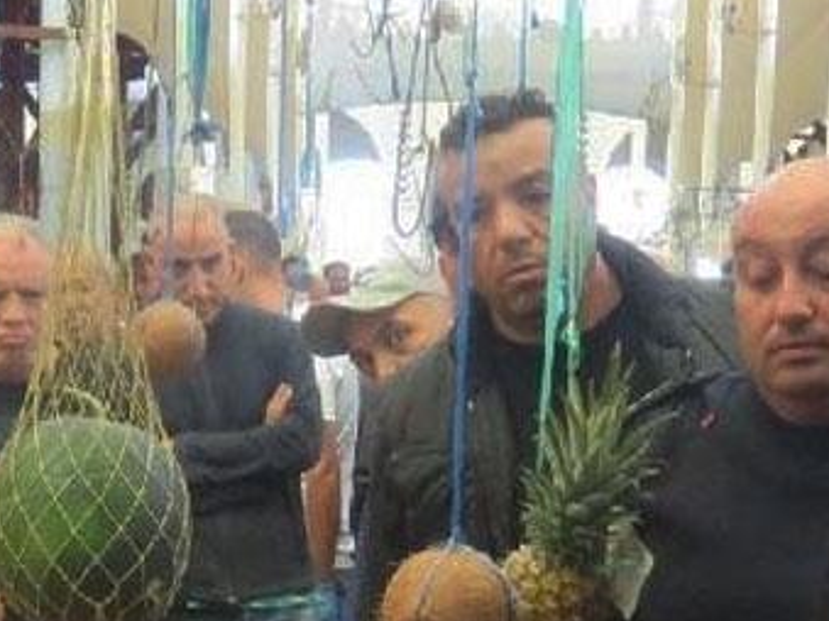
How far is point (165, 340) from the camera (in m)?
3.693
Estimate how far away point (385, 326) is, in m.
5.262
